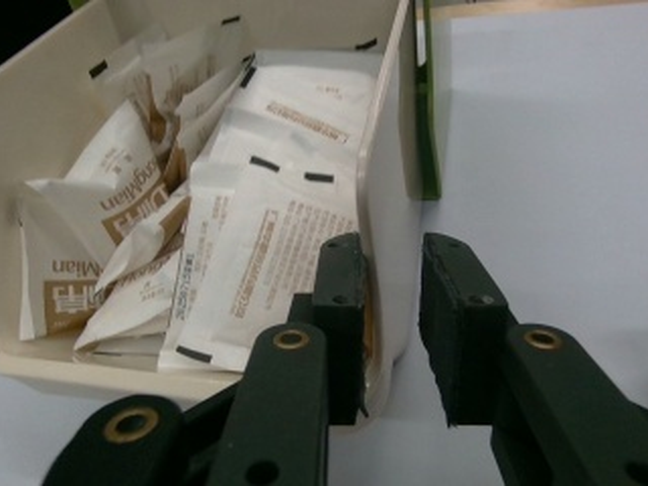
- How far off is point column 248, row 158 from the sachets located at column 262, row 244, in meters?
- 0.033m
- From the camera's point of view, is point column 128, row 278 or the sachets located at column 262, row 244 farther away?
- point column 128, row 278
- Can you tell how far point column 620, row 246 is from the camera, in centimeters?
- 18.5cm
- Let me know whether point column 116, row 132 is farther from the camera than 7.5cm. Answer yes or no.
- yes
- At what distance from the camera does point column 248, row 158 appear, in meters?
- 0.157m
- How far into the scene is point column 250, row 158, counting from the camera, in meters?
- 0.157m
